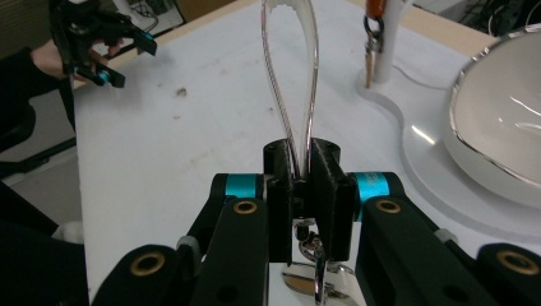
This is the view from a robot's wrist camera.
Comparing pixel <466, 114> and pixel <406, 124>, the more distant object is pixel <406, 124>.
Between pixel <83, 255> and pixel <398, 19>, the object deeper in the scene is pixel <83, 255>.
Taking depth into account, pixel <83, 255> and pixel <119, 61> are 38.3 centimetres apart.
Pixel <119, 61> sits 54.3 centimetres from the camera.
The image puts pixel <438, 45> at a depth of 37.3 centimetres.
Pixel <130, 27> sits 44.3 centimetres from the camera.
